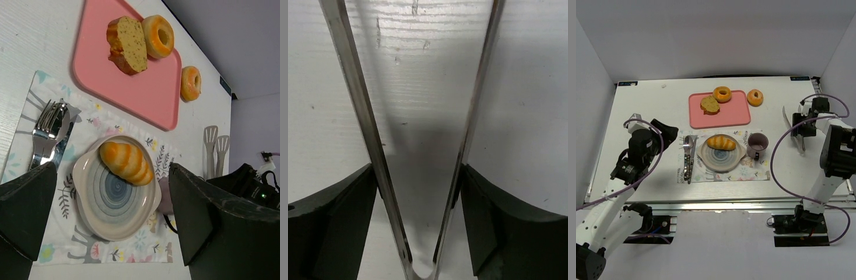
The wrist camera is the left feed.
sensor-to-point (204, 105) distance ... 29.0 inches
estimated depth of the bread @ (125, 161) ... 15.2 inches
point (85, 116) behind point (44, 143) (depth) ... 2.6 inches
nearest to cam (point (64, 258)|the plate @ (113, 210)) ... point (64, 258)
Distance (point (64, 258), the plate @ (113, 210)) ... 4.3 inches
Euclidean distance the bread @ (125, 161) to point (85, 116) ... 4.1 inches
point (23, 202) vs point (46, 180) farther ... point (46, 180)
